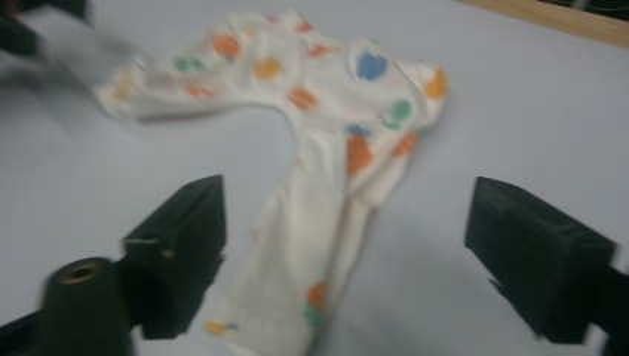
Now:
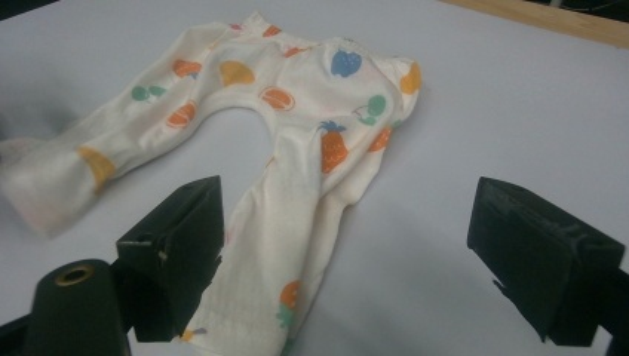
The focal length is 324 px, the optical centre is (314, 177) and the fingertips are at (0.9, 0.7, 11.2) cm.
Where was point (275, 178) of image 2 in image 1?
[300, 180]
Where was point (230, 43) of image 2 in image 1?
[263, 34]
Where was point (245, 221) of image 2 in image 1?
[272, 221]
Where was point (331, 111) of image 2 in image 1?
[356, 115]
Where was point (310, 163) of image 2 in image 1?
[336, 166]
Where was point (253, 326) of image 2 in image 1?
[282, 324]
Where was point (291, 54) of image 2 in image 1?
[319, 53]
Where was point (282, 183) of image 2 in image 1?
[308, 185]
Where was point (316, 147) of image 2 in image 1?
[342, 150]
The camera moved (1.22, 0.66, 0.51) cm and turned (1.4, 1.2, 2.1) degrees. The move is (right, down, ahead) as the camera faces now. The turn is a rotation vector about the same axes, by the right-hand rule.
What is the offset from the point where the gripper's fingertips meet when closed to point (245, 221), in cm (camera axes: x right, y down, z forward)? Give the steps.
In image 1: (272, 221)
Lens distortion: small
Without the rotation = (272, 221) rotated by (-1.4, -1.2, -2.1) degrees = (267, 231)
Shift in x = 267 - 245 = 22 px
Pixels from centre = 267 - 314 = -47 px
Depth = (focal length × move right - pixels from centre × move ahead) / shift = (324 × 1.22 - (-47) × 0.51) / 22 = (395.28 - (-23.97)) / 22 = 419.25 / 22 = 19.1 cm
Right of the camera = (x - centre x) × depth / focal length = (245 - 314) × 19.1 / 324 = -4.1 cm
Down from the camera = (y - centre y) × depth / focal length = (221 - 177) × 19.1 / 324 = 2.6 cm
From the fingertips = (right, down, depth) - fingertips = (-4.1, 2.6, 19.1) - (0.9, 0.7, 11.2) = (-5.0, 1.9, 7.9) cm
Between the fingers? no
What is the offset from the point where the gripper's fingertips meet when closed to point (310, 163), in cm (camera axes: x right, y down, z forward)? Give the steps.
In image 1: (336, 166)
Lens distortion: small
Without the rotation = (336, 166) rotated by (-1.4, -1.2, -2.1) degrees = (329, 173)
Shift in x = 329 - 310 = 19 px
Pixels from centre = 329 - 314 = 15 px
Depth = (focal length × move right - pixels from centre × move ahead) / shift = (324 × 1.22 - 15 × 0.51) / 19 = (395.28 - 7.65) / 19 = 387.63 / 19 = 20.4 cm
Right of the camera = (x - centre x) × depth / focal length = (310 - 314) × 20.4 / 324 = -0.3 cm
Down from the camera = (y - centre y) × depth / focal length = (163 - 177) × 20.4 / 324 = -0.9 cm
From the fingertips = (right, down, depth) - fingertips = (-0.3, -0.9, 20.4) - (0.9, 0.7, 11.2) = (-1.2, -1.6, 9.2) cm
Between the fingers? no
